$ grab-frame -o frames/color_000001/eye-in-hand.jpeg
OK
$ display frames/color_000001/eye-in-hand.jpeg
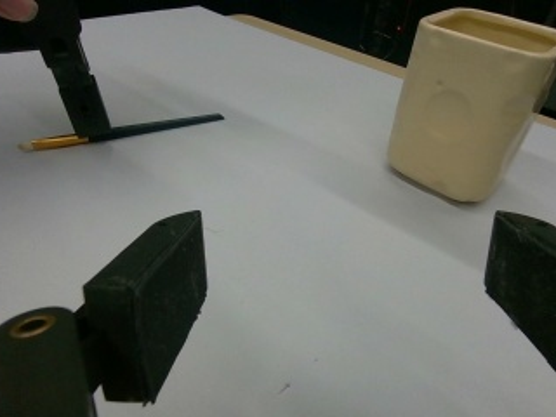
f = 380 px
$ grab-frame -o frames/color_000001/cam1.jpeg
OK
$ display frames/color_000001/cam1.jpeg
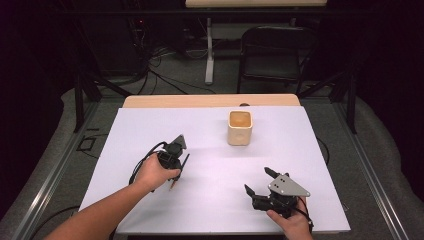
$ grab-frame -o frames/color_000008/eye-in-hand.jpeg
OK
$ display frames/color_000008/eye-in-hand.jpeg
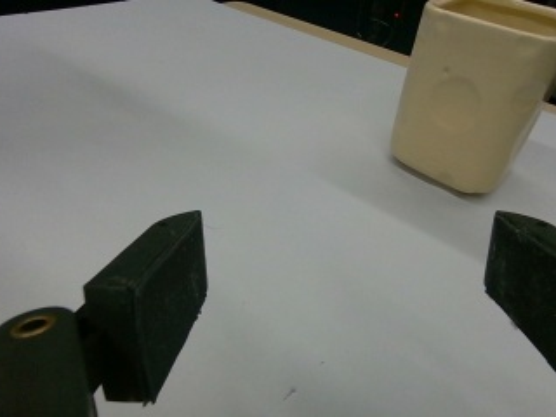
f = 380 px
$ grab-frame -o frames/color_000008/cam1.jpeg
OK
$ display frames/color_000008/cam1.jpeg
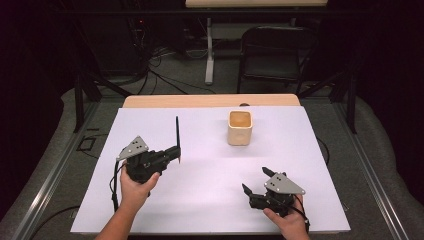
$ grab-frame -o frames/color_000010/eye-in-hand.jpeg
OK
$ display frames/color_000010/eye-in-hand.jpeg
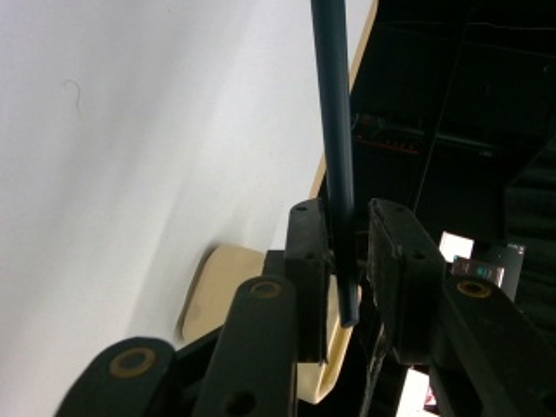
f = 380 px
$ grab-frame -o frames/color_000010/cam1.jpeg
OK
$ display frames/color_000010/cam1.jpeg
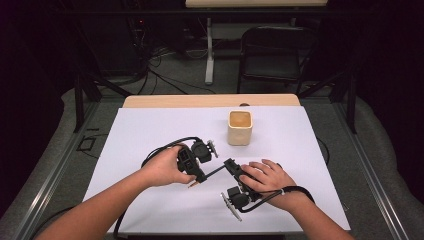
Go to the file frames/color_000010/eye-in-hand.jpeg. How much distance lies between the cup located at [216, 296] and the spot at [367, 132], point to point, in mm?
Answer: 1931 mm
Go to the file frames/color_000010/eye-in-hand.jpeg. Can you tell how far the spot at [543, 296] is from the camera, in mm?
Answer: 1629 mm
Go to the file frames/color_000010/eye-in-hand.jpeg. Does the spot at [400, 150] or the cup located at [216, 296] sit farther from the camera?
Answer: the spot at [400, 150]
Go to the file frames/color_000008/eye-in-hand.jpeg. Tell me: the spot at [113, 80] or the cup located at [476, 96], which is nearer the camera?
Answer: the cup located at [476, 96]
